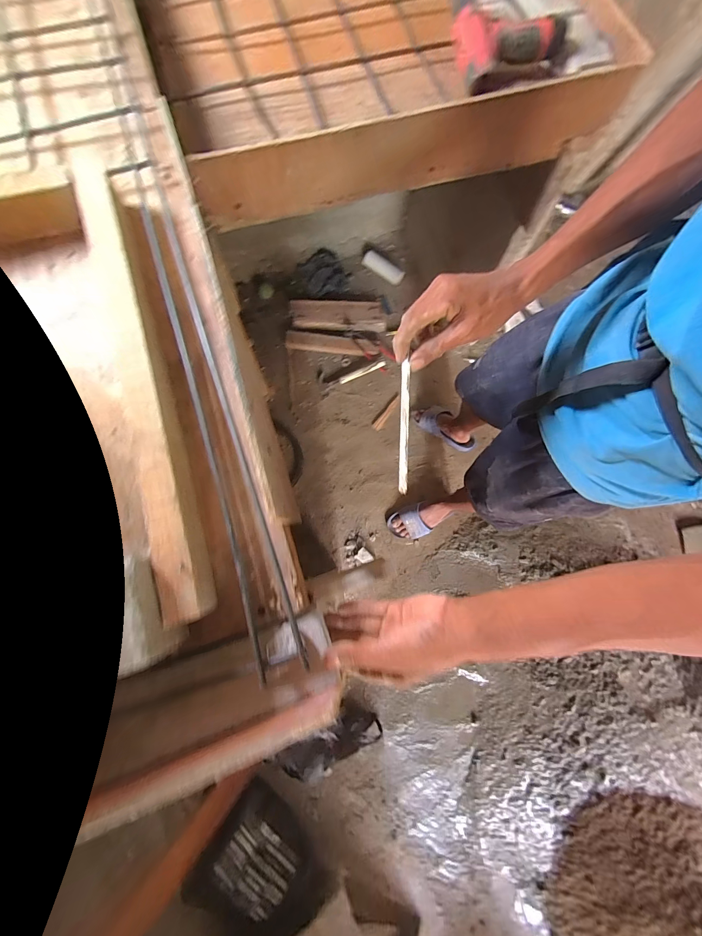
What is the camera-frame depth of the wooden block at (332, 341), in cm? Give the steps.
Edges: (285, 340), (379, 347)
True size across the view ≈ 38.6 cm
Size in the image = √((379 - 285)² + (347 - 340)²) = 94 px
Focal length ≈ 330 px
Distance = focal length · true size / size in the image = 330 · 38.6 / 94 = 135.5 cm
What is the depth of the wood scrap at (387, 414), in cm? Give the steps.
Edges: (399, 396), (373, 429)
True size across the view ≈ 16.7 cm
Size in the image = √((399 - 373)² + (429 - 396)²) = 42 px
Distance = focal length · true size / size in the image = 330 · 16.7 / 42 = 131.2 cm
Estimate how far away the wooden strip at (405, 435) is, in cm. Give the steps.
Edges: (405, 359), (403, 495)
True size across the view ≈ 15.2 cm
Size in the image = √((405 - 403)² + (495 - 359)²) = 136 px
Distance = focal length · true size / size in the image = 330 · 15.2 / 136 = 36.9 cm
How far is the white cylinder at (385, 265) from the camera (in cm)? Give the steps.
Edges: (363, 254), (402, 280)
True size across the view ≈ 20.3 cm
Size in the image = √((402 - 363)² + (280 - 254)²) = 47 px
Distance = focal length · true size / size in the image = 330 · 20.3 / 47 = 142.5 cm
